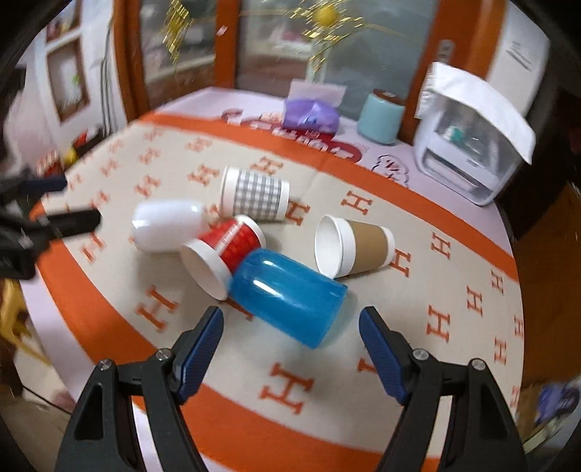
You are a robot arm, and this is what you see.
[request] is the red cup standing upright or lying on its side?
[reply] lying on its side
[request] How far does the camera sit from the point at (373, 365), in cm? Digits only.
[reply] 21.3
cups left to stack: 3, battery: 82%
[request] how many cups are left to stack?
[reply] there are 3 cups left to stack.
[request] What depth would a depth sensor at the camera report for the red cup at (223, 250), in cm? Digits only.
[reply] 20.4
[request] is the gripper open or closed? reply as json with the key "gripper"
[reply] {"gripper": "open"}
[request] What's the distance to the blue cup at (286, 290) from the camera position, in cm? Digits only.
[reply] 19.7
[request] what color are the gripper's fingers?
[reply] dark gray
